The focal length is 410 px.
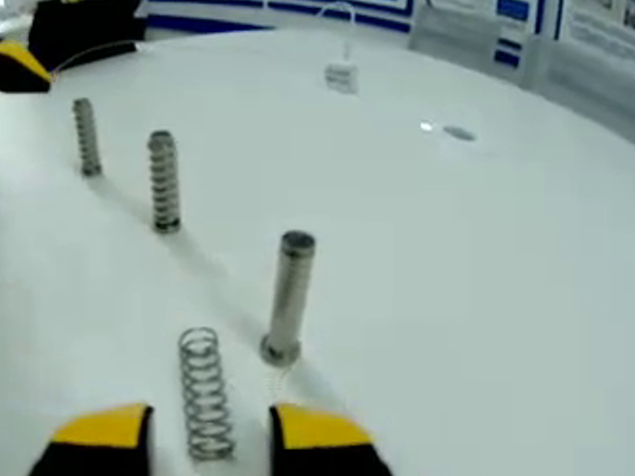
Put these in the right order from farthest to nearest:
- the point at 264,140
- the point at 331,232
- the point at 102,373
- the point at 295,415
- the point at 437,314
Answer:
the point at 264,140 > the point at 331,232 > the point at 437,314 > the point at 102,373 > the point at 295,415

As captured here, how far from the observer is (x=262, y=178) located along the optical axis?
28.1cm

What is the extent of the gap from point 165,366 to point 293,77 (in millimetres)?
485

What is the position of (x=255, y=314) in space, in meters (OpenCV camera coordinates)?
(-0.027, 0.034, 0.176)

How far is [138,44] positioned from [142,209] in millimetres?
686

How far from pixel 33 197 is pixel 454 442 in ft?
0.918

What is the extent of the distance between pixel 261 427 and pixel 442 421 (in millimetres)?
71

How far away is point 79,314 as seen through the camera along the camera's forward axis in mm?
154

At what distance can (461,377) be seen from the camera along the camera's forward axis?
0.163 metres

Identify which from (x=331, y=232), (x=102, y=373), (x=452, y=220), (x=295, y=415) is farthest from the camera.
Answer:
(x=452, y=220)

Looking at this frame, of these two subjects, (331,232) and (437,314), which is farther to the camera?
(331,232)

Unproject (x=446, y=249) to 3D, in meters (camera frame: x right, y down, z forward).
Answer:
(0.081, 0.008, 0.241)

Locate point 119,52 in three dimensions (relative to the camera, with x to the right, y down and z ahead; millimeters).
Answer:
(-357, -354, 632)

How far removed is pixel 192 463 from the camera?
0.114 metres

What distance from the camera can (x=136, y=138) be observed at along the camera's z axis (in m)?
0.314

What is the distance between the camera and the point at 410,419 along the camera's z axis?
0.143 m

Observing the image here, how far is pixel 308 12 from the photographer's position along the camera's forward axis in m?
2.451

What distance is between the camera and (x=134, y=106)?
38.3 cm

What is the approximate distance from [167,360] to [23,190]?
18.6 cm

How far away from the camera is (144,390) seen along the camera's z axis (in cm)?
13.3

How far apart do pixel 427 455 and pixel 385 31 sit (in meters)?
2.442

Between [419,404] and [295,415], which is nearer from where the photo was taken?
[295,415]

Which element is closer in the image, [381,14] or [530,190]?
[530,190]
